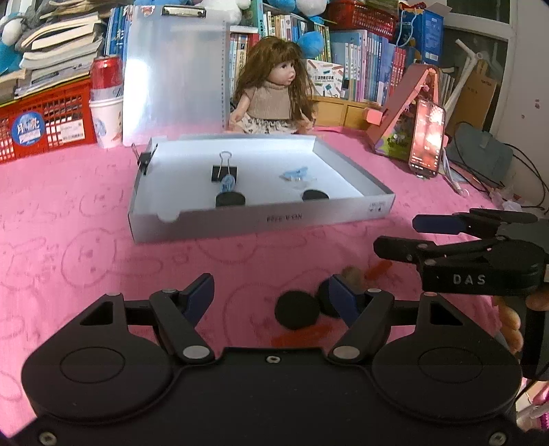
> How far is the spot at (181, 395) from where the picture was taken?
4 cm.
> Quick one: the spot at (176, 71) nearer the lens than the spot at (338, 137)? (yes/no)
Yes.
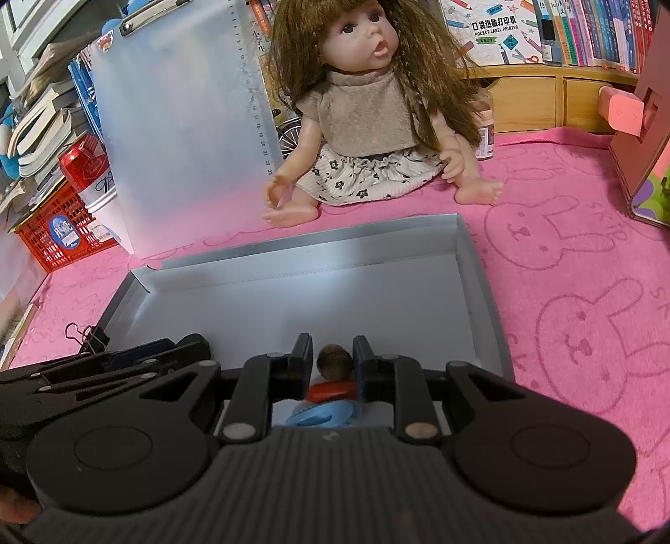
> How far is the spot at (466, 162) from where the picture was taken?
24 cm.
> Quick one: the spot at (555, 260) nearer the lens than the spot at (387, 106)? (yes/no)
Yes.
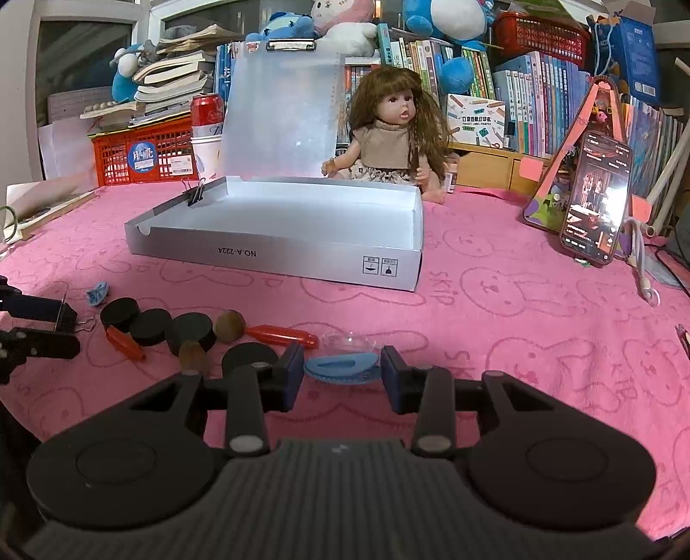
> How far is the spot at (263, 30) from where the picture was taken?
57 cm.
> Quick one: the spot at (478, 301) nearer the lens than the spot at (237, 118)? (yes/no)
Yes.
